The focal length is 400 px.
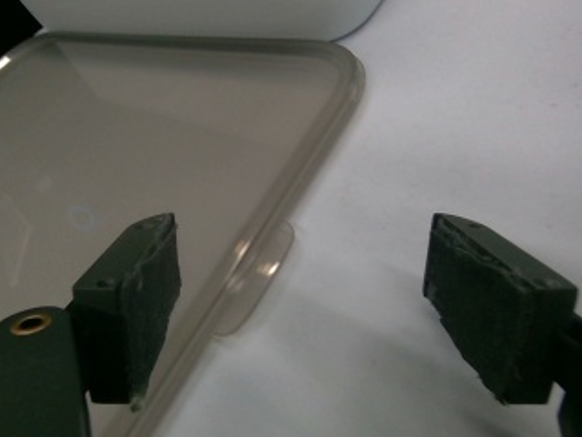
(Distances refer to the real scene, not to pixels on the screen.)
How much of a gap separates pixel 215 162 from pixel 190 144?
0.022 meters

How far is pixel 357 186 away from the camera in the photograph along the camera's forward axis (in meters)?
0.143

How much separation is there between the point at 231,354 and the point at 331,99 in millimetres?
111

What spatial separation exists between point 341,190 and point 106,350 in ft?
0.321

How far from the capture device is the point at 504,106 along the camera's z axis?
14.5cm

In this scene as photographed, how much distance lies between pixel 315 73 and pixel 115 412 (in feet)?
0.511

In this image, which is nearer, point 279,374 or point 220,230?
point 279,374

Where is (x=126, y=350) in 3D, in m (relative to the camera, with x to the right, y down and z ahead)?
(-0.029, 0.023, 0.067)

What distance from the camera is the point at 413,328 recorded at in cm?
10.9

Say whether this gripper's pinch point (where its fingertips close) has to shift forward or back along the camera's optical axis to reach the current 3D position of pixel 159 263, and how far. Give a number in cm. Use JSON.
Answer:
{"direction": "back", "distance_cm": 2.9}

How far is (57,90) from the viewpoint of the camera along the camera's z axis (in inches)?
10.32

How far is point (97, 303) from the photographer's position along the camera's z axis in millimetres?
65

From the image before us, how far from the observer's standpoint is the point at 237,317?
0.124 m

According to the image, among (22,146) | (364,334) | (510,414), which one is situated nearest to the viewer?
(510,414)

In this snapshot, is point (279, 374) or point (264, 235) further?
point (264, 235)

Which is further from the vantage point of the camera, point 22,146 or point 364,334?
point 22,146

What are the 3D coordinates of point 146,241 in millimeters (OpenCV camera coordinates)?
(-31, 5, 83)

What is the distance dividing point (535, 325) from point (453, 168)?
81 mm

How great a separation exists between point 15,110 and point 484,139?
291mm

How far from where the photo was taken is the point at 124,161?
0.189m

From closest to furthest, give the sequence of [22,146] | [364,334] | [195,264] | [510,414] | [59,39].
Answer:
[510,414] → [364,334] → [195,264] → [22,146] → [59,39]

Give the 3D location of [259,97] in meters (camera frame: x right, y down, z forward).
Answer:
(-0.015, -0.057, 0.187)

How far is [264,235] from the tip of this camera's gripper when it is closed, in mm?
29

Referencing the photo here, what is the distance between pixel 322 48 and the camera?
191mm

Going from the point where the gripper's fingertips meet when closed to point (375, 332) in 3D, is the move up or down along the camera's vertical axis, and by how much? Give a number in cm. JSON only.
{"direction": "down", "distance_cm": 2.5}

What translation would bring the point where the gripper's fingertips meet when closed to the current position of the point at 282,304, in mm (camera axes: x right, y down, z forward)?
(-5, 20, 11)

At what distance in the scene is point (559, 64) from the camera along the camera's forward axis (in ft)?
0.491
